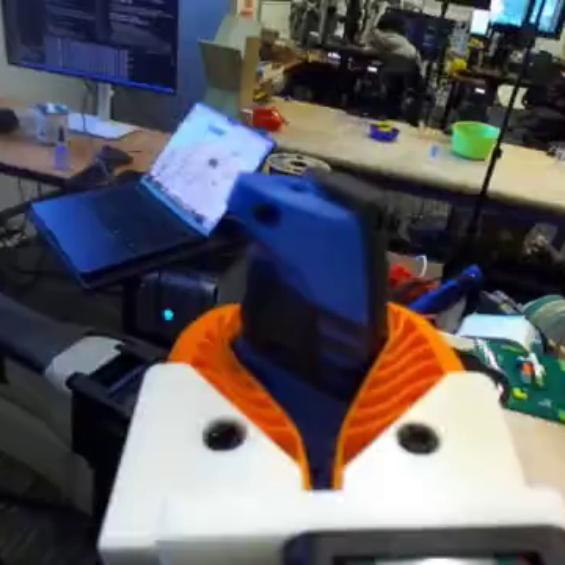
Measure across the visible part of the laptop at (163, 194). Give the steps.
Physical size ≈ 41.7 cm
Opposite edges: (63, 256), (263, 135)
Apparent size = √((263 − 63)² + (256 − 135)²) = 234 px
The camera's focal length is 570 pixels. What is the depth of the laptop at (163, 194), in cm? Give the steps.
Distance from the camera = focal length × physical size ÷ apparent size = 570 × 41.7 ÷ 234 = 101.6 cm
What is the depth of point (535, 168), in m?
2.558
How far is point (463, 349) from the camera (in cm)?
87.3
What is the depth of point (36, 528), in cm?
144.7
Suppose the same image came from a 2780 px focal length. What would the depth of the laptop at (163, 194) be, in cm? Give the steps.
Distance from the camera = focal length × physical size ÷ apparent size = 2780 × 41.7 ÷ 234 = 495.4 cm
